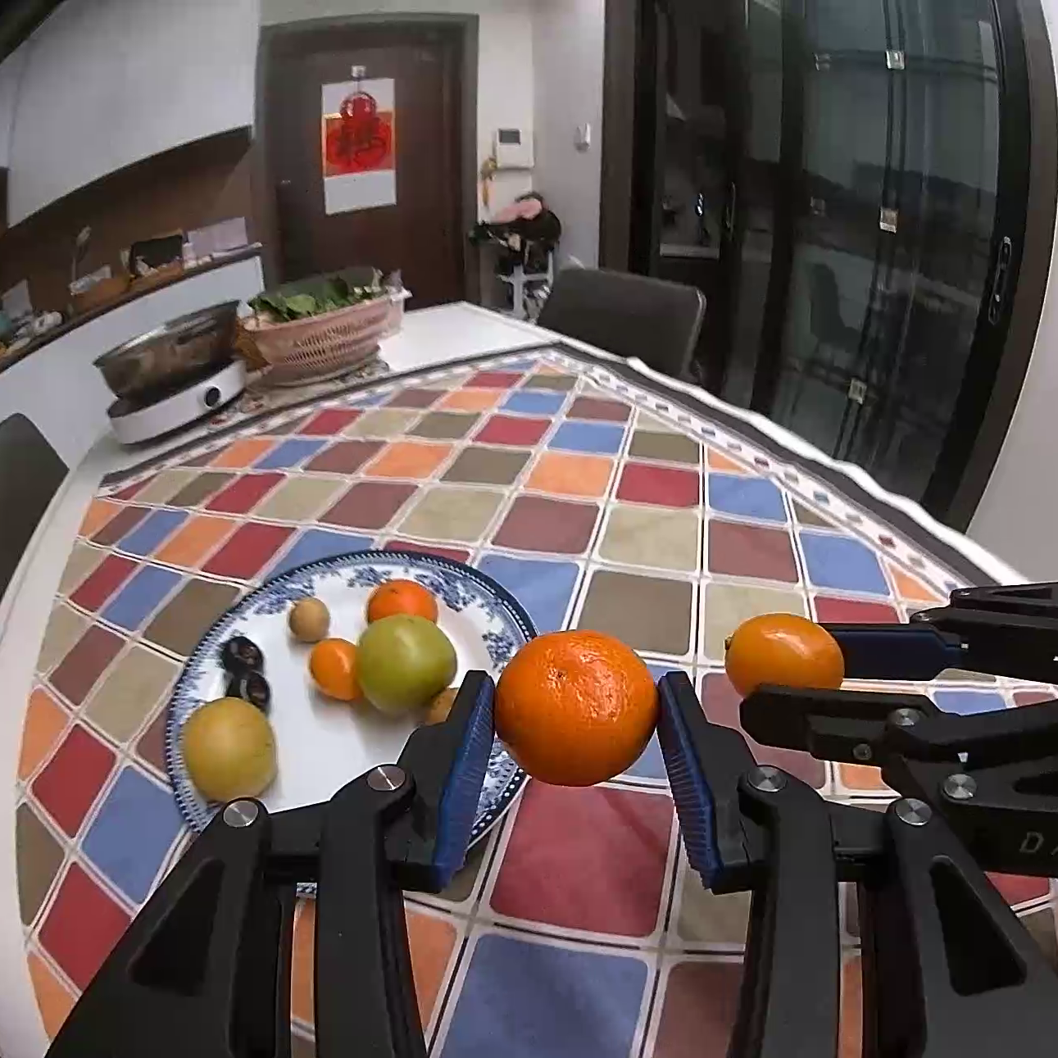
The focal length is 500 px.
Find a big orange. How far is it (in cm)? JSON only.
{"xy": [577, 707], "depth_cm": 10.9}
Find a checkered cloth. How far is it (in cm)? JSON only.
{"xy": [647, 532], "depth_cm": 35.9}
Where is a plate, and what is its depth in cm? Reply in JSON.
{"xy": [498, 595], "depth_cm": 28.3}
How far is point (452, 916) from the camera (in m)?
0.158
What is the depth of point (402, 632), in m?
0.216
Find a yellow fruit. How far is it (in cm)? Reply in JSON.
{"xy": [227, 746], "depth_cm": 16.6}
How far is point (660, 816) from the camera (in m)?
0.197
